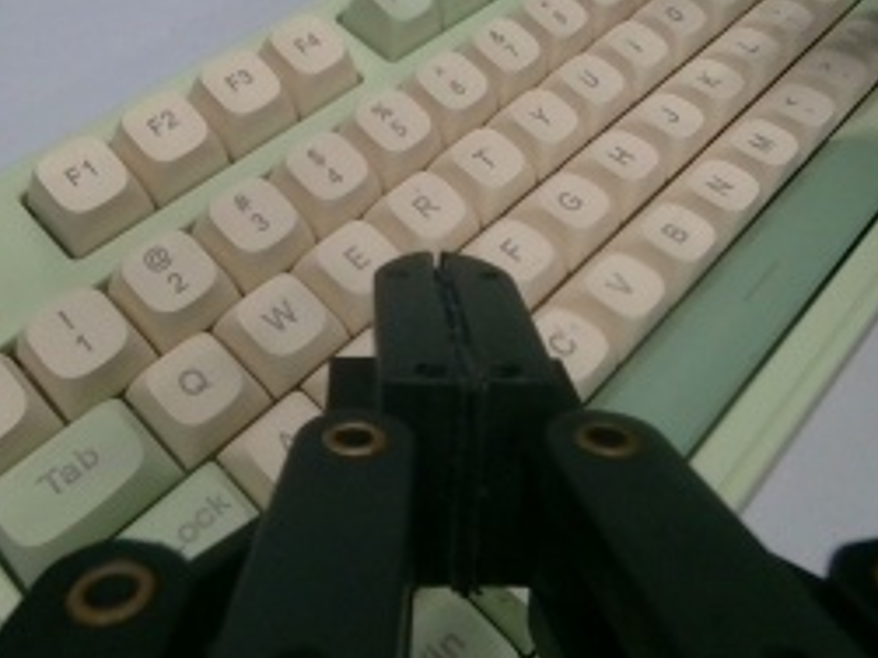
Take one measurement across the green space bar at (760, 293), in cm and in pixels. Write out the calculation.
Physical span ≈ 1.8 cm
Opposite edges: (720, 257), (793, 323)
Span in the image = √((793 - 720)² + (323 - 257)²) = 98 px
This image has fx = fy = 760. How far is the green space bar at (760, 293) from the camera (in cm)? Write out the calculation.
Depth = focal length · physical span / span in the image = 760 · 1.8 / 98 = 14.0 cm
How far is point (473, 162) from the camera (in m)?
0.16
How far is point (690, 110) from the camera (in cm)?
17.4
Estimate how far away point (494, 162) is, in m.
0.16
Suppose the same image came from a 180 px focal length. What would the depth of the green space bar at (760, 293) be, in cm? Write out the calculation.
Depth = focal length · physical span / span in the image = 180 · 1.8 / 98 = 3.3 cm
